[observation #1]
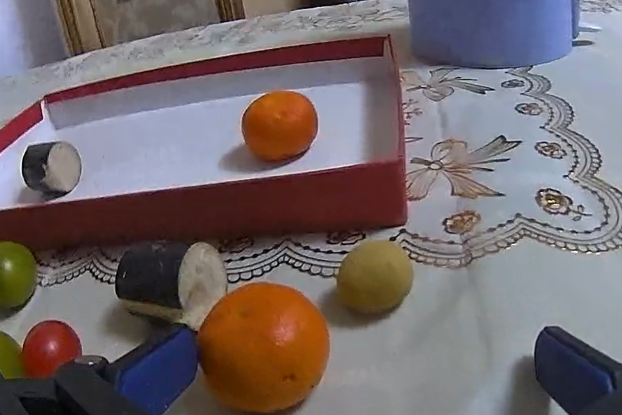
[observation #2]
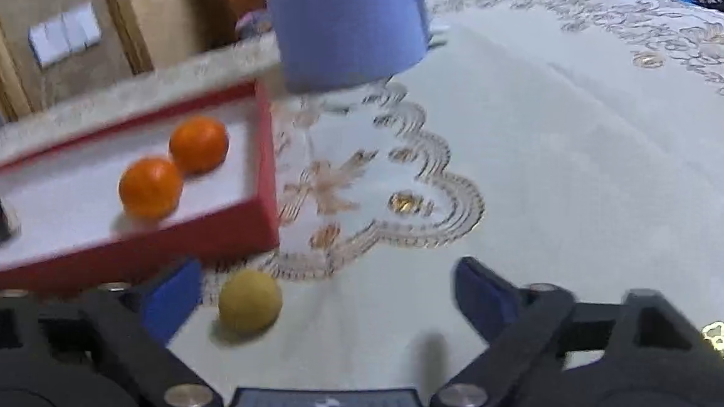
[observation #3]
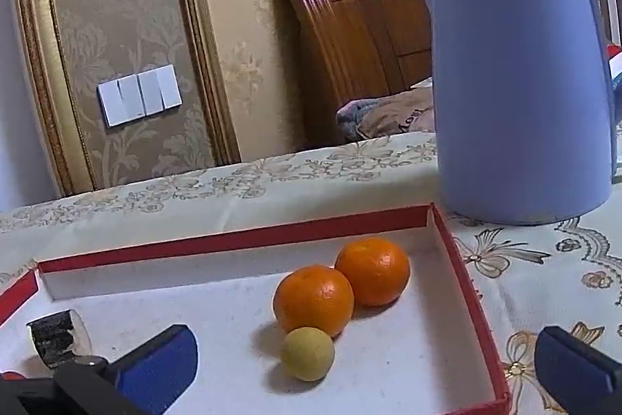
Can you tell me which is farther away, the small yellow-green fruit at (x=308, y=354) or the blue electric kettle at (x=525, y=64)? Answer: the blue electric kettle
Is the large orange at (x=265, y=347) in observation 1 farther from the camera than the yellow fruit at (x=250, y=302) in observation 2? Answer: no
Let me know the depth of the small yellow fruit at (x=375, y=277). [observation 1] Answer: 18.4 cm
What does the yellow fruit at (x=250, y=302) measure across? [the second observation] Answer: 2.8 cm
